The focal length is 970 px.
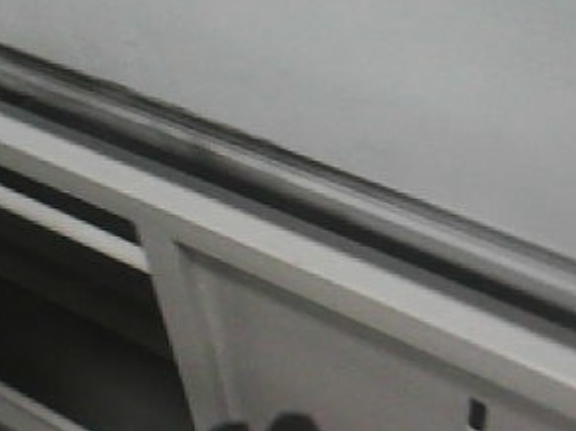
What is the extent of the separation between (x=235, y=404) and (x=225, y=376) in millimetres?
24

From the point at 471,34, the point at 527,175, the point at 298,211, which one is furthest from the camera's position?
the point at 298,211

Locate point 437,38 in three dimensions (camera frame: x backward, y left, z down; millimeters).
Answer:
(-246, -38, -44)

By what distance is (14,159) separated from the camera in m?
0.414

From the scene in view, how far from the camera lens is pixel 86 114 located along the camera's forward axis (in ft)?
1.152

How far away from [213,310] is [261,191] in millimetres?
114

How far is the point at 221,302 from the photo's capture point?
42.0 centimetres

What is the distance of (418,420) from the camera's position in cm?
40.2

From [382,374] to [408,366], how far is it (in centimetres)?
1.7

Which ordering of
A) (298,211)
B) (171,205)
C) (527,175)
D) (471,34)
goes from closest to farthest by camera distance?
1. (471,34)
2. (527,175)
3. (298,211)
4. (171,205)

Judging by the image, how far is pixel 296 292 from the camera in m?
0.363

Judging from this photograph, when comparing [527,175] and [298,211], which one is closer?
[527,175]

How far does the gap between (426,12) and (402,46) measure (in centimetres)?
1.4

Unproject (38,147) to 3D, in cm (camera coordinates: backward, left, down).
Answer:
(-39.9, 10.3, -2.8)

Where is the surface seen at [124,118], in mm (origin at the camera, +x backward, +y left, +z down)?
(-340, 57, -34)

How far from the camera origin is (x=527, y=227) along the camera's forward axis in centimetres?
27.8

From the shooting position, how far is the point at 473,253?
29.3cm

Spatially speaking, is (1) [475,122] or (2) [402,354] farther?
(2) [402,354]

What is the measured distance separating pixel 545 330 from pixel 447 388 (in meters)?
0.067

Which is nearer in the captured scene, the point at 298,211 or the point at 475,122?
the point at 475,122

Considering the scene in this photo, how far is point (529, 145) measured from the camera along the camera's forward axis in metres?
0.255

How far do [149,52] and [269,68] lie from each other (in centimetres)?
4.7

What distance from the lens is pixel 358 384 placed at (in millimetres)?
408
